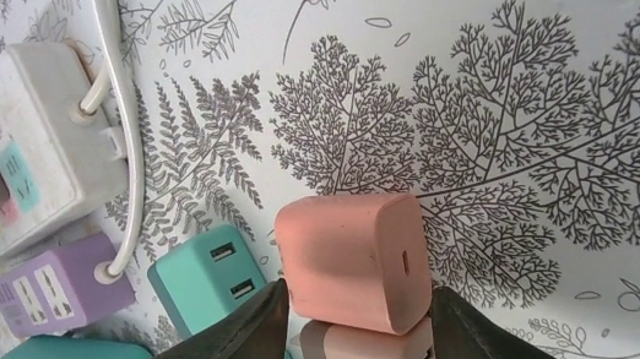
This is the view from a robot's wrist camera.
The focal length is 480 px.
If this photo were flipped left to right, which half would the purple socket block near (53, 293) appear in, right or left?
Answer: Right.
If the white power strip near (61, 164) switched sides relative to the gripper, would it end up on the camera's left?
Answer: No.
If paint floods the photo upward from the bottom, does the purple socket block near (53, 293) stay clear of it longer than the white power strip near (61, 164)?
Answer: No.
